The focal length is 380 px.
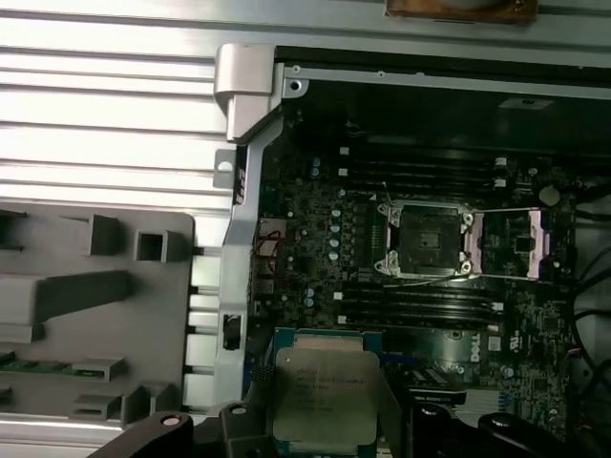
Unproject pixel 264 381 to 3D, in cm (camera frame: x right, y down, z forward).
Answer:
(-1.4, 5.6, 14.2)

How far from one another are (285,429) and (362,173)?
0.261m

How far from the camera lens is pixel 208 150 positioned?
39.1 centimetres

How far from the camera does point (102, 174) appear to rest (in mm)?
390

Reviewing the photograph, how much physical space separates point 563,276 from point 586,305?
46mm

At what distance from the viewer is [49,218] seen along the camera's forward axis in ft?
1.252

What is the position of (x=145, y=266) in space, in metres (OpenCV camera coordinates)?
(-0.158, 0.034, 0.379)

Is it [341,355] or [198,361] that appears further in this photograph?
[198,361]

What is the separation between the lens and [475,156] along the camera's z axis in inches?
14.40

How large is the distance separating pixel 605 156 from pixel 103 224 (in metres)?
0.487

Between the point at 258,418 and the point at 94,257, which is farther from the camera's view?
the point at 94,257

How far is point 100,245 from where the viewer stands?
1.166ft

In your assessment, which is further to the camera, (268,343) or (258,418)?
(268,343)

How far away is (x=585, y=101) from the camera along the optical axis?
0.748 feet

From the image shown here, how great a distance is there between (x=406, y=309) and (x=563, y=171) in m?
0.207

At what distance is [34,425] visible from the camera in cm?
37.4

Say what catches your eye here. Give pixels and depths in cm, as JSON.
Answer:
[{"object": "cpu", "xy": [323, 393], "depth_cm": 15.2}, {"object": "open socket", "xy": [427, 239], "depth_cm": 36.3}, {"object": "grey plastic tray", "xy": [106, 316], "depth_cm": 37.5}]

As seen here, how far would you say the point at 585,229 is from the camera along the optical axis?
0.379 metres
